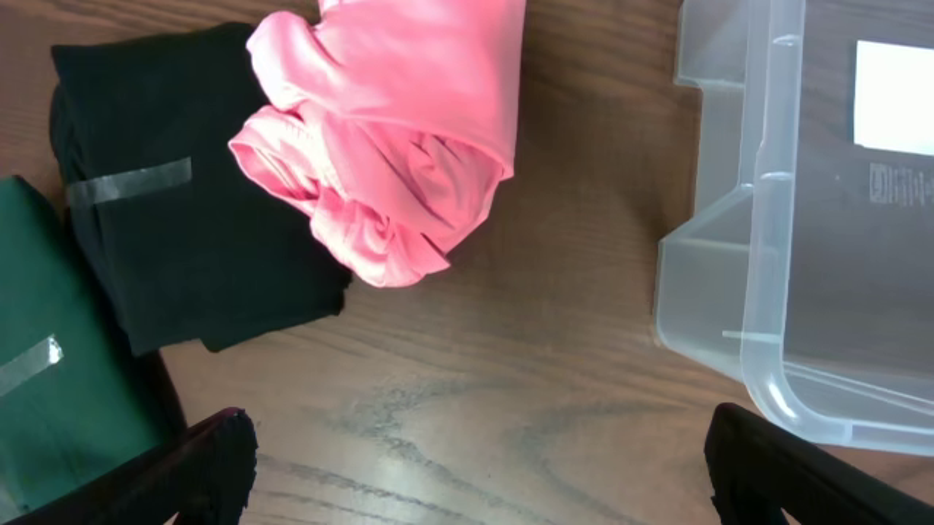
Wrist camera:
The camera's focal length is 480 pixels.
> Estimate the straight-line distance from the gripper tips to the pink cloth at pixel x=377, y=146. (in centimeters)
18.5 cm
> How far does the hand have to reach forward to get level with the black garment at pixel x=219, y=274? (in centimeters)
15.1 cm
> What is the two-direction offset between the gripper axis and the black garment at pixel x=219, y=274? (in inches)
5.2 in left and 1.7 in down
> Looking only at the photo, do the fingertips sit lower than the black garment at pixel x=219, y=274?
yes
